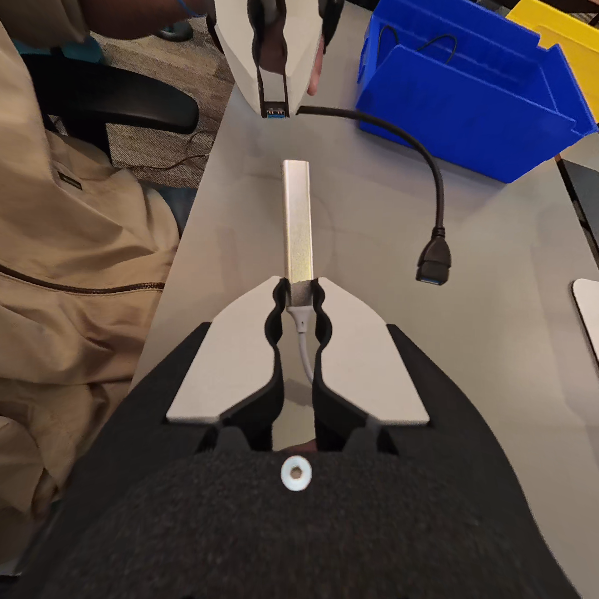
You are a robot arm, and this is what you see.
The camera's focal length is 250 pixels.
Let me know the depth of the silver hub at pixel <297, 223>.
14.4 centimeters

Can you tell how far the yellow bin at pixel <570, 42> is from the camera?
42.3 centimeters

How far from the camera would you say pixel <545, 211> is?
40.7 centimeters

